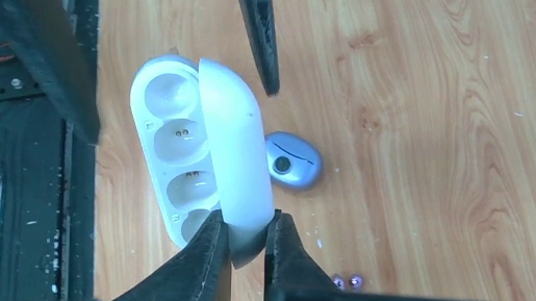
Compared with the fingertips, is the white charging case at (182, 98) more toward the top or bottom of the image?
The white charging case at (182, 98) is closer to the top edge than the fingertips.
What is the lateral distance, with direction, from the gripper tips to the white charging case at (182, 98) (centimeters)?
Roughly 1.8 cm to the left.
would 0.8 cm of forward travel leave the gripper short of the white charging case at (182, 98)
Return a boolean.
true
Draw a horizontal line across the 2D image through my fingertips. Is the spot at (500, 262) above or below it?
The spot at (500, 262) appears below the fingertips in the 2D image.
